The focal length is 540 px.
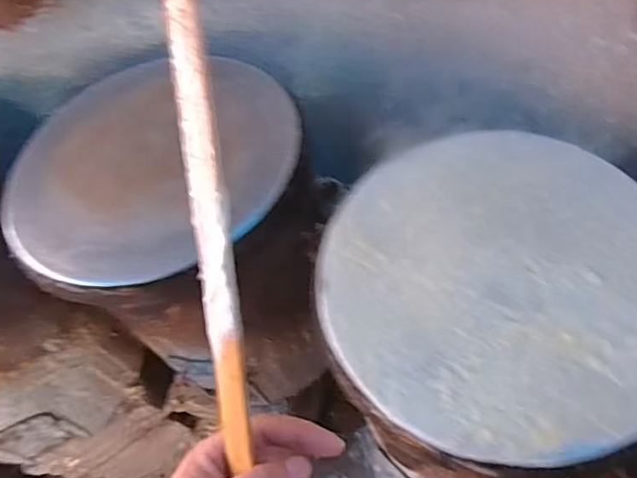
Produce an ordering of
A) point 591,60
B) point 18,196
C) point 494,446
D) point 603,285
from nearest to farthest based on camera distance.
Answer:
1. point 494,446
2. point 603,285
3. point 18,196
4. point 591,60

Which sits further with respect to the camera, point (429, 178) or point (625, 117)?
point (625, 117)

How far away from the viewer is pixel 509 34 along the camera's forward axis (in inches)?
31.69

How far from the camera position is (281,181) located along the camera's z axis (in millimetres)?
653

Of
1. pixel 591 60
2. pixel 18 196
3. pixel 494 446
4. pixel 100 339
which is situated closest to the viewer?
pixel 494 446

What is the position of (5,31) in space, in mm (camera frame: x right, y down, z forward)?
(-483, -324, 871)

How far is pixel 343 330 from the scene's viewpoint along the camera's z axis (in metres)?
0.536

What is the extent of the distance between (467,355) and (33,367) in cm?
68.1

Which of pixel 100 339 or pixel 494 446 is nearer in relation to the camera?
pixel 494 446

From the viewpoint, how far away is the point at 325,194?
0.789 m

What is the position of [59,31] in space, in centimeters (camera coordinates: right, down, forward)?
(-40.9, -33.1, 88.3)

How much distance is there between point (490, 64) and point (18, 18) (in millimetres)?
739

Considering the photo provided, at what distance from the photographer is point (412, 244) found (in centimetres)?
57.3

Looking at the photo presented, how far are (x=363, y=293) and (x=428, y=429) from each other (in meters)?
0.144

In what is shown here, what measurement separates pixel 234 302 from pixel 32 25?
2.677 feet

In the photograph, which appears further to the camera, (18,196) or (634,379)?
(18,196)

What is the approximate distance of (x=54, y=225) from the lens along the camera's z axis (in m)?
0.678

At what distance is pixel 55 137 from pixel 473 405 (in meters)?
0.622

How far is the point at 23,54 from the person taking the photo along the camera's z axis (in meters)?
0.905

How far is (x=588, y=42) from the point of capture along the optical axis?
78.3 cm

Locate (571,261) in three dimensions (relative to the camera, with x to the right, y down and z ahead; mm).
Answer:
(260, 23, 536)

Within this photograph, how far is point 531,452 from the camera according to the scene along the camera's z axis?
1.503ft

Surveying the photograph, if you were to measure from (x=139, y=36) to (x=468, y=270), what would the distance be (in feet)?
2.198
